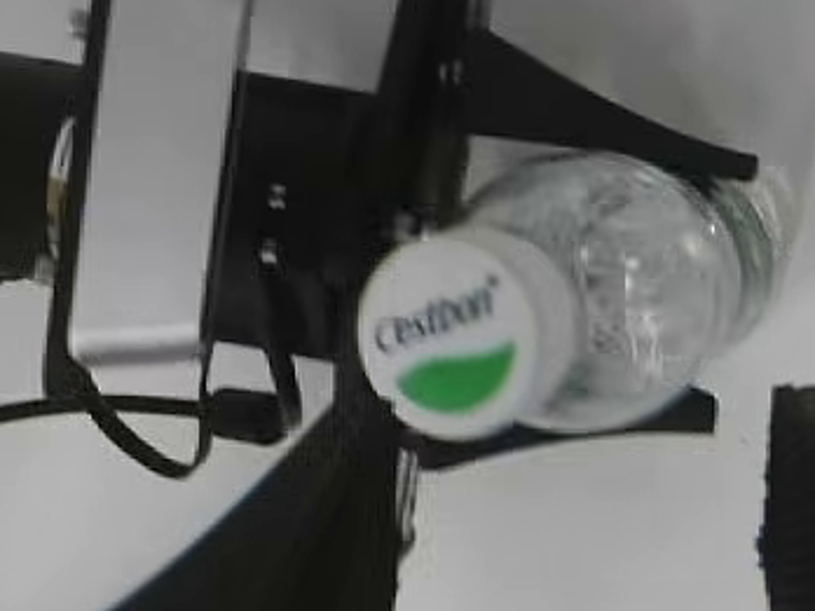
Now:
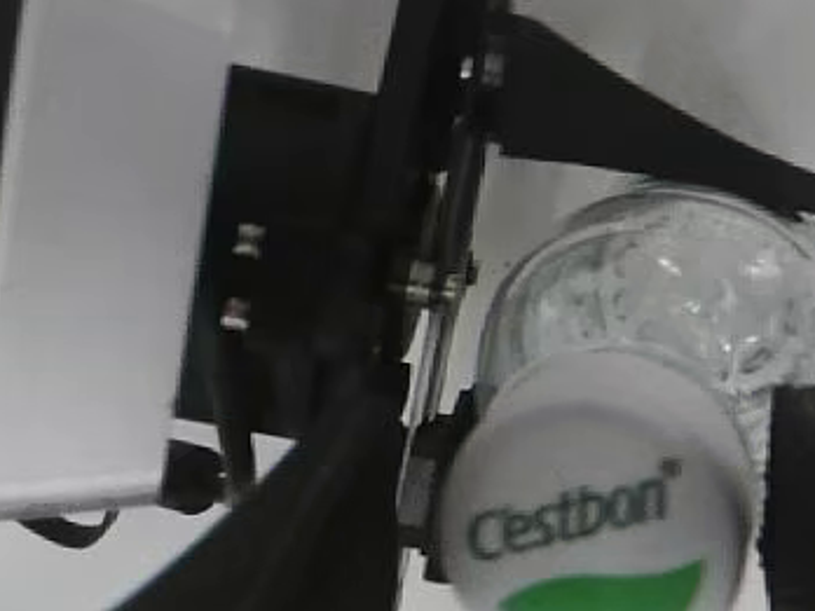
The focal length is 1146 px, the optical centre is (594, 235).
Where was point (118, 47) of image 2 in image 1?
[166, 42]
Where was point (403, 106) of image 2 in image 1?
[397, 102]
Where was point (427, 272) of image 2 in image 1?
[409, 219]
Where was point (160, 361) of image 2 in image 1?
[197, 248]
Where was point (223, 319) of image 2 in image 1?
[261, 255]
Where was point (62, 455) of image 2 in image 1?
[135, 309]
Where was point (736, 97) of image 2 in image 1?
[696, 102]
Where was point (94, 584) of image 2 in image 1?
hidden
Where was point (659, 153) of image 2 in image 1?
[586, 128]
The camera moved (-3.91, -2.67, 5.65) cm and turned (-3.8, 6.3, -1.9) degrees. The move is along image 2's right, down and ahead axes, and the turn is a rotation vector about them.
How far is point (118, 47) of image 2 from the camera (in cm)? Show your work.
Same point in image 1: (166, 42)
Lens distortion: small
With the camera's turn undone = (166, 42) rotated by (3.8, -6.3, 1.9) degrees = (17, -66)
Shift in y = -66 - 47 = -113 px
Pixels from centre = -66 - 235 = -301 px
Depth = (focal length × move down - pixels from centre × move ahead) / shift = (1146 × (-2.67) - (-301) × 5.65) / (-113) = (-3059.82 - (-1700.65)) / (-113) = -1359.17 / (-113) = 12.0 cm
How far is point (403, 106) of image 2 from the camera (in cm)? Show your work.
Same point in image 1: (397, 102)
Lens distortion: small
With the camera's turn undone = (397, 102) rotated by (3.8, -6.3, 1.9) degrees = (267, 11)
Shift in x = 267 - 403 = -136 px
Pixels from centre = 267 - 594 = -327 px
Depth = (focal length × move right - pixels from centre × move ahead) / shift = (1146 × (-3.91) - (-327) × 5.65) / (-136) = (-4480.86 - (-1847.55)) / (-136) = -2633.31 / (-136) = 19.4 cm
